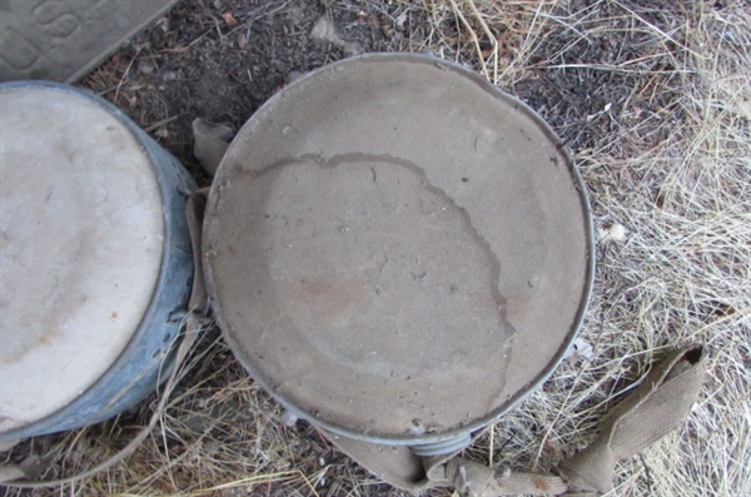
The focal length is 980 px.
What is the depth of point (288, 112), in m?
0.759
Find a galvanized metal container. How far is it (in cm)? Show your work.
Location: (398, 249)
Edge pixels: (282, 92), (511, 407)
Apparent size = √((511 − 282)² + (407 − 92)²) = 389 px
Physical size ≈ 29.5 cm
Distance from the camera = focal length × physical size ÷ apparent size = 980 × 29.5 ÷ 389 = 74.3 cm
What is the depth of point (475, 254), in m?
0.728
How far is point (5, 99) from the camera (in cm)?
76.9
